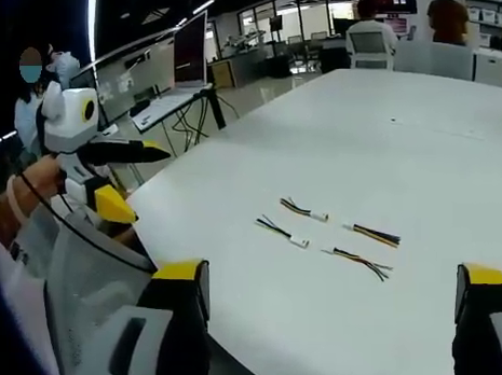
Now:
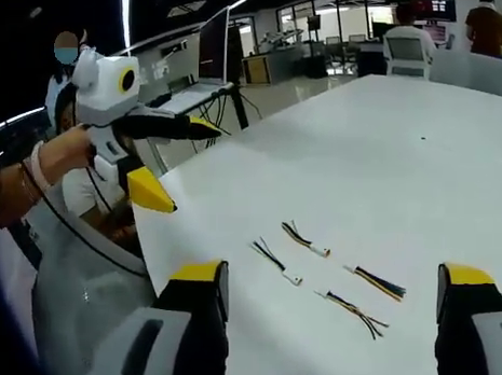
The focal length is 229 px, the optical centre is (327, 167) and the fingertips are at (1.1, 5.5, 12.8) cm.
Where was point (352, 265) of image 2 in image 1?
[350, 224]
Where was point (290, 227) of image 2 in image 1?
[289, 202]
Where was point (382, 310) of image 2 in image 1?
[382, 256]
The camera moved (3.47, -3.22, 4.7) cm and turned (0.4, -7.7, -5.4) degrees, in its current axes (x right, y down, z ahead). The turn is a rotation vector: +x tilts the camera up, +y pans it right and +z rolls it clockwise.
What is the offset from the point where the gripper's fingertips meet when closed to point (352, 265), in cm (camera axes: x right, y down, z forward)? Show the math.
In image 1: (350, 224)
Lens distortion: too large to triangulate
Depth by eye ≈ 25.9 cm
Right of the camera ≈ 3.1 cm
Down from the camera ≈ 12.1 cm
Offset = (right, down, depth) - fingertips = (3.1, 12.1, 25.9) - (1.1, 5.5, 12.8) = (2.0, 6.6, 13.1) cm
Between the fingers? no
